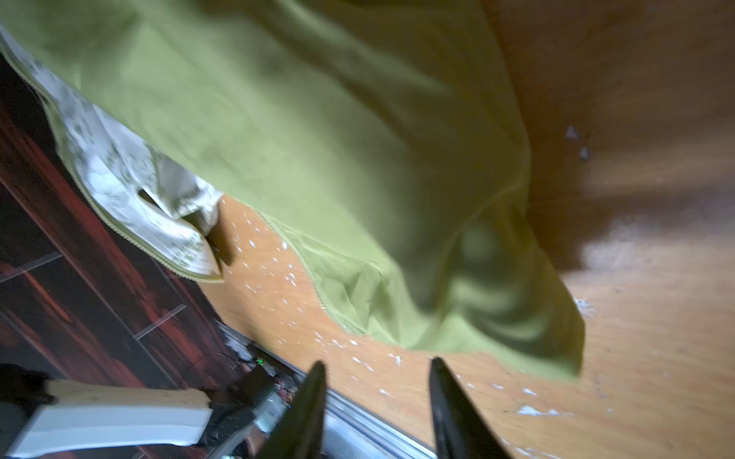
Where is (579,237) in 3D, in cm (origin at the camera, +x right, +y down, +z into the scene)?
(7.6, 0.4, 9.6)

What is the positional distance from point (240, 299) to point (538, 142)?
495 mm

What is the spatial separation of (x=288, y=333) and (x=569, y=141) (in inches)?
15.48

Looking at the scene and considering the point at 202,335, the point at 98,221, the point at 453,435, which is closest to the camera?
the point at 453,435

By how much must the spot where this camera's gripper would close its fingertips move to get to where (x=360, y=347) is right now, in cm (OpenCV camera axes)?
(-1.3, 6.1, 16.1)

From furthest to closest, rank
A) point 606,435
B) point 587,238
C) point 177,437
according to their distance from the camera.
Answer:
point 177,437 > point 606,435 > point 587,238

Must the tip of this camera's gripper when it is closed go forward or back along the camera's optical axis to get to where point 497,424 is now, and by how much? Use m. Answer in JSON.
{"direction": "forward", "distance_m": 0.087}

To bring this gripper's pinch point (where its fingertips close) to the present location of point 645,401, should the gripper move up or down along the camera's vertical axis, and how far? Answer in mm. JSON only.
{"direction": "down", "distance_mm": 20}

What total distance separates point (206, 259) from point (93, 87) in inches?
7.37

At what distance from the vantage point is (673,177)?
7.4cm

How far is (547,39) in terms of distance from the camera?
7.6cm

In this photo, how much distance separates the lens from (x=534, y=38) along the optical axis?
78mm

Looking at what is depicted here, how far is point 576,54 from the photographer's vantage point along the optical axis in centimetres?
7.4

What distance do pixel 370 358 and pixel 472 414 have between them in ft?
0.669

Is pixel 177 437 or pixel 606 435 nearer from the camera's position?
pixel 606 435

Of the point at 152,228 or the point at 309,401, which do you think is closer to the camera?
the point at 309,401

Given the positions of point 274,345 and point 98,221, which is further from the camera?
point 98,221

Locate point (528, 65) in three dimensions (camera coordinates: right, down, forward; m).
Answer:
(0.048, -0.048, 0.081)

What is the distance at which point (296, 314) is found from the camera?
0.317 metres

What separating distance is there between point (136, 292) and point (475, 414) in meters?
0.822

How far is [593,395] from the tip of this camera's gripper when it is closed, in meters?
0.114

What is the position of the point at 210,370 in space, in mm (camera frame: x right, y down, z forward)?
(-467, 380, 725)

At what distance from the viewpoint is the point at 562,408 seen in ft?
0.458

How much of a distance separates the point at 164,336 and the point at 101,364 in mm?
112

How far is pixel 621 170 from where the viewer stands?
8.0 centimetres

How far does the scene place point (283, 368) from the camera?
471 mm

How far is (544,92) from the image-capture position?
0.082 metres
